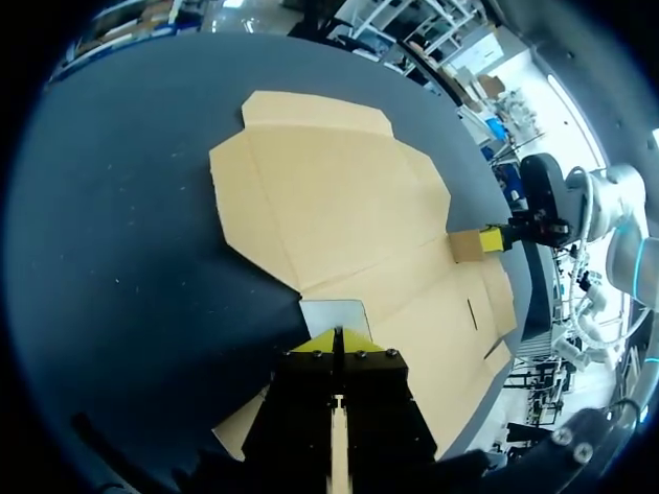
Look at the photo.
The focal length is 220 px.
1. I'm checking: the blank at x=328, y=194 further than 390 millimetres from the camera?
no
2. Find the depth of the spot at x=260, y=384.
about 104 millimetres
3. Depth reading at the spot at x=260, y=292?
about 123 millimetres
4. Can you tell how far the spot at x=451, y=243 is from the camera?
about 233 millimetres
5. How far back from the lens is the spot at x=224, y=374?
about 97 millimetres
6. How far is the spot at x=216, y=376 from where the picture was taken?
about 94 millimetres
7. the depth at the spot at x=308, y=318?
about 129 millimetres
